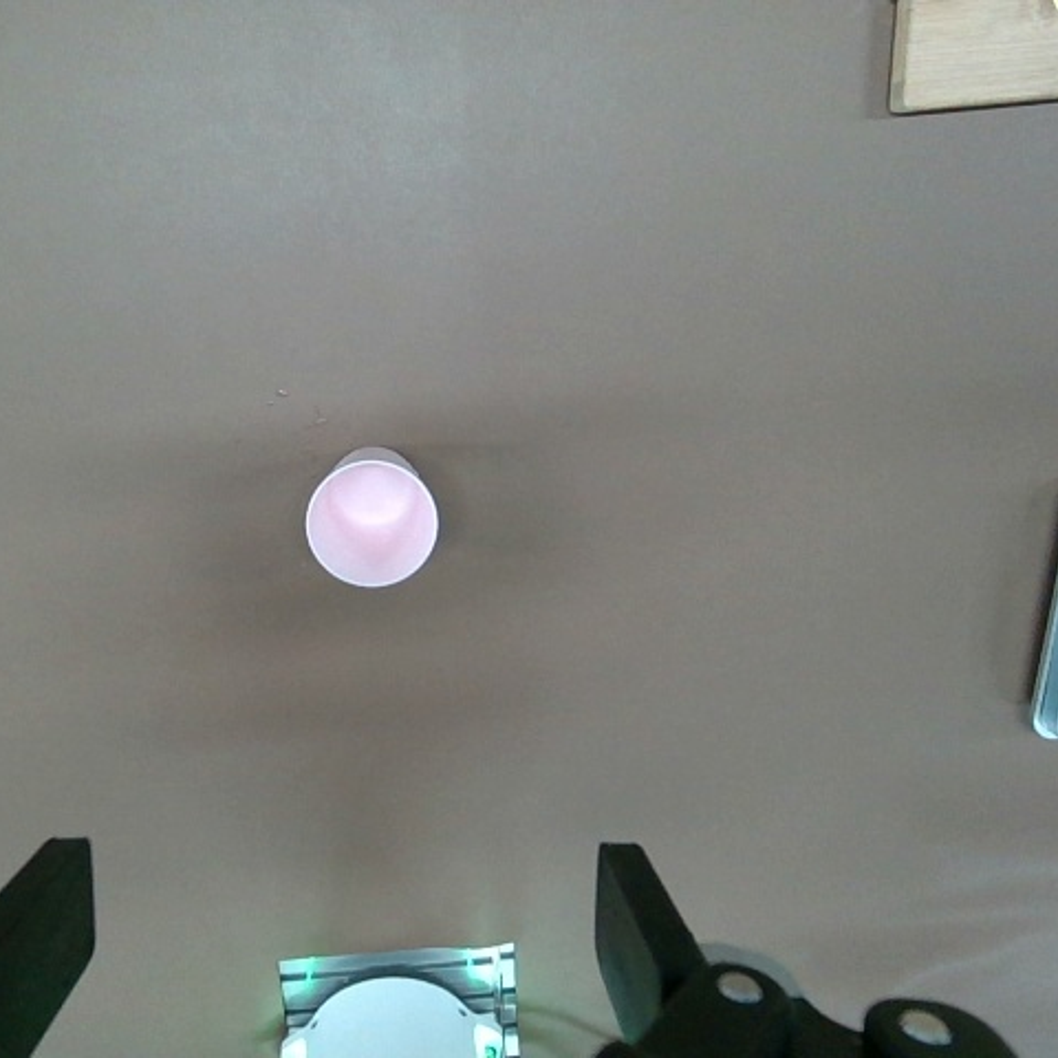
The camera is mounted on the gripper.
the small pale pink plastic cup real width (inches) = 3
range to the small pale pink plastic cup (inches) = 21
